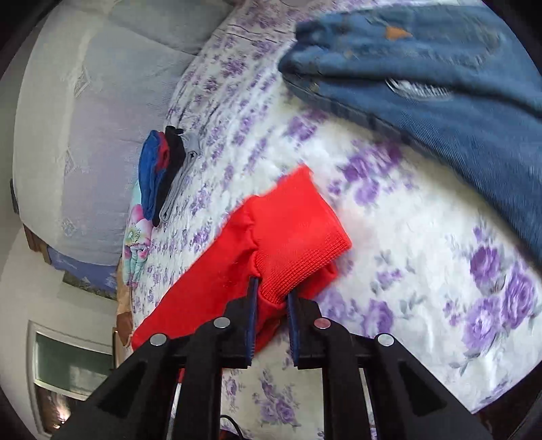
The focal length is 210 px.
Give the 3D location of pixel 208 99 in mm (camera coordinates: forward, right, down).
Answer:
(560, -210, -428)

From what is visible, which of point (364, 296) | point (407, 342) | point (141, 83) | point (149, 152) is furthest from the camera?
point (141, 83)

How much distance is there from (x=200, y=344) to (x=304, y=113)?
0.20 m

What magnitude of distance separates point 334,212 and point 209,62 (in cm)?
69.0

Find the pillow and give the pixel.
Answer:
(85,111)

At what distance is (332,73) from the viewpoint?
123mm

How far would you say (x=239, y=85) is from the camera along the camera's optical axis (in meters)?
0.42

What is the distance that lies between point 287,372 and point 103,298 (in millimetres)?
2256

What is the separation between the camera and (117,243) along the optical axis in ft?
3.63

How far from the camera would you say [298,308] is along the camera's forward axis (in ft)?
0.30

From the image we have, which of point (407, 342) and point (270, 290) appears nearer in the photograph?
point (407, 342)

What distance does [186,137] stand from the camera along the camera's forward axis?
555 mm

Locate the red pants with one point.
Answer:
(271, 243)

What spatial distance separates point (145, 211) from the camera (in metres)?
0.55

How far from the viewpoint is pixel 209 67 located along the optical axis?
0.49 meters

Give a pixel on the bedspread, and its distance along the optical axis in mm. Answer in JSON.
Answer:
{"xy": [423, 278], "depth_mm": 72}

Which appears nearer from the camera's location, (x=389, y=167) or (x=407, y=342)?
(x=407, y=342)

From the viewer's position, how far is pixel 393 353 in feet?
0.18

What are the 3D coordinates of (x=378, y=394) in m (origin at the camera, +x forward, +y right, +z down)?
(0.046, 0.035, 0.054)

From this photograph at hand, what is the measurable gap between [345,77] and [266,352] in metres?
0.22
